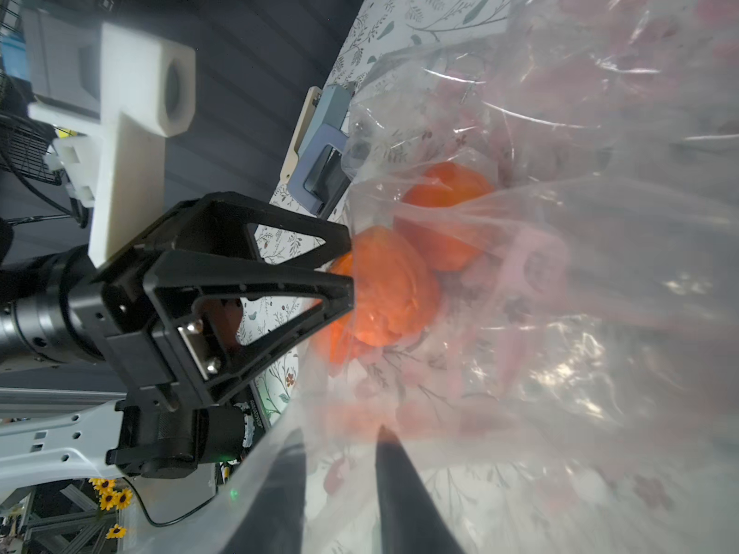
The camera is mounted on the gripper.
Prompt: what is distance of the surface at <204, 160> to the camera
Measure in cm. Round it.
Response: That's 51 centimetres.

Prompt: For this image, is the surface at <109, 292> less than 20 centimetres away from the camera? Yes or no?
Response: Yes

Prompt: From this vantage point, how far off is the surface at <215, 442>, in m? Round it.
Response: I'd estimate 0.36 metres.

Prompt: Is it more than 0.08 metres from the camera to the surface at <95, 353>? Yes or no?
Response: Yes

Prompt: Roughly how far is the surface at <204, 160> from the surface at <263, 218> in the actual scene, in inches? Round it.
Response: ~17 inches

